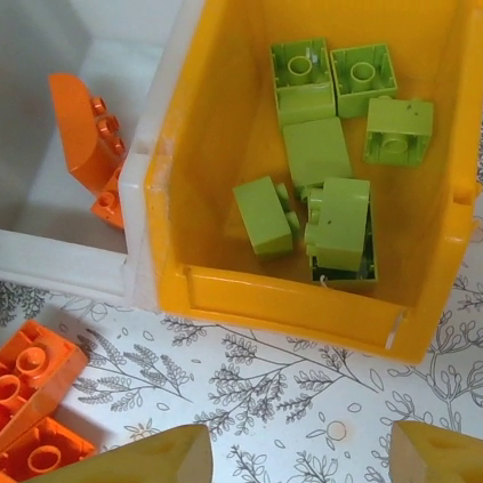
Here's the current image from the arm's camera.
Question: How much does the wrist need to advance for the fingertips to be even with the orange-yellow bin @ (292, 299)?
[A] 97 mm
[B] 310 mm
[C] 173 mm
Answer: [A]

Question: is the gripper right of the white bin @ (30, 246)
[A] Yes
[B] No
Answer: [A]

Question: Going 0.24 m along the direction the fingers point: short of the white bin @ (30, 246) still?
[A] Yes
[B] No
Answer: [B]

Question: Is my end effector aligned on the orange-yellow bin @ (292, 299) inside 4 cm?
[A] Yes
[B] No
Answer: [A]

